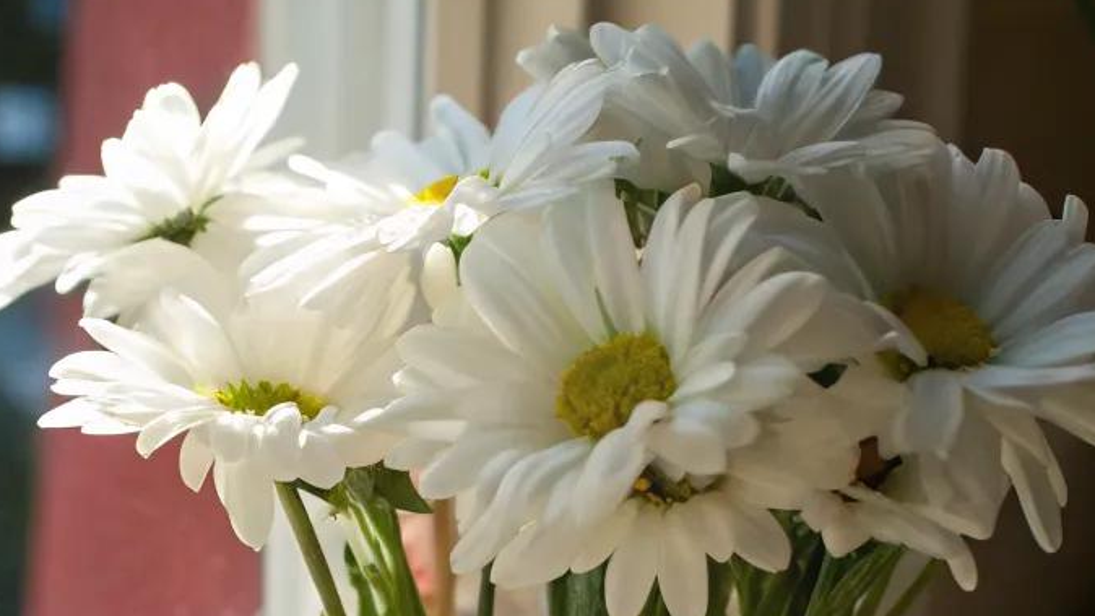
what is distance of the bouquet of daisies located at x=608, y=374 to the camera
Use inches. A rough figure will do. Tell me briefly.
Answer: The camera sees the bouquet of daisies located at x=608, y=374 at a depth of 23 inches.
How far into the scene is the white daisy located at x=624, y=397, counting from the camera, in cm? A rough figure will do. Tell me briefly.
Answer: The camera sees the white daisy located at x=624, y=397 at a depth of 58 centimetres.
